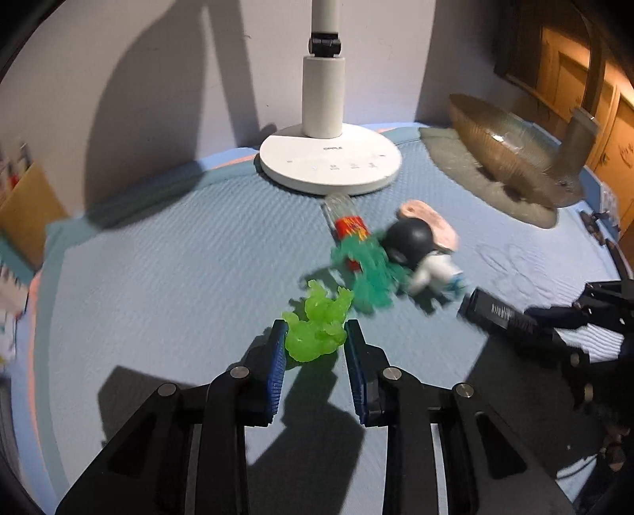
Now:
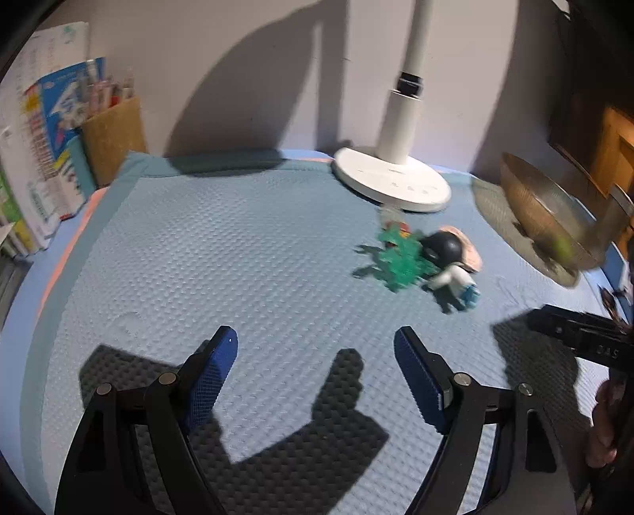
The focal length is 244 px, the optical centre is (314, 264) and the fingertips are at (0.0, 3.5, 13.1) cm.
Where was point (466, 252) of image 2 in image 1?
[437, 230]
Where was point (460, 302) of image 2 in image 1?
[447, 298]
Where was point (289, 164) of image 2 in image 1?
[208, 179]
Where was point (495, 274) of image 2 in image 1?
[474, 243]
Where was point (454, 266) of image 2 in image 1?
[429, 258]
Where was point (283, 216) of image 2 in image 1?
[216, 249]
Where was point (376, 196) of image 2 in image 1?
[316, 188]
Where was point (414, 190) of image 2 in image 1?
[359, 167]
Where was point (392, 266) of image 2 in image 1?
[358, 288]
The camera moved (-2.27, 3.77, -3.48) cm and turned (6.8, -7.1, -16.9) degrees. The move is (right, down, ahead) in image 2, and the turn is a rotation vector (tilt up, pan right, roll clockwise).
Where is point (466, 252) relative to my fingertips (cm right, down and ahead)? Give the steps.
Same point in image 1: (437, 230)
Lens distortion: significant, but it mostly cancels in the depth
With the camera's turn undone = (437, 230) rotated by (-6.8, 7.1, 16.9) degrees = (478, 302)
Disparity in y = 302 - 252 = 50 px
Pixels from centre = 302 - 264 = 38 px
Depth = (focal length × move down - pixels from centre × move ahead) / disparity = (244 × 3.77 - 38 × (-3.48)) / 50 = (919.88 - (-132.24)) / 50 = 1052.12 / 50 = 21.0 cm
Right of the camera ≈ 15.3 cm
Down from the camera ≈ -1.3 cm
Offset = (right, down, depth) - fingertips = (15.3, -1.3, 21.0) - (0.0, 3.5, 13.1) = (15.3, -4.8, 7.9) cm
If I closed now, would that point be between the fingertips? no
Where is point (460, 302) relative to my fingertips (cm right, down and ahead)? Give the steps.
Same point in image 1: (447, 298)
Lens distortion: significant, but it mostly cancels in the depth
With the camera's turn undone = (447, 298) rotated by (-6.8, 7.1, 16.9) degrees = (472, 379)
Disparity in y = 379 - 302 = 77 px
Pixels from centre = 379 - 264 = 115 px
Depth = (focal length × move down - pixels from centre × move ahead) / disparity = (244 × 3.77 - 115 × (-3.48)) / 77 = (919.88 - (-400.2)) / 77 = 1320.08 / 77 = 17.1 cm
Right of the camera ≈ 11.9 cm
Down from the camera ≈ 3.1 cm
Offset = (right, down, depth) - fingertips = (11.9, 3.1, 17.1) - (0.0, 3.5, 13.1) = (11.9, -0.4, 4.0) cm
If I closed now, would that point be between the fingertips? no
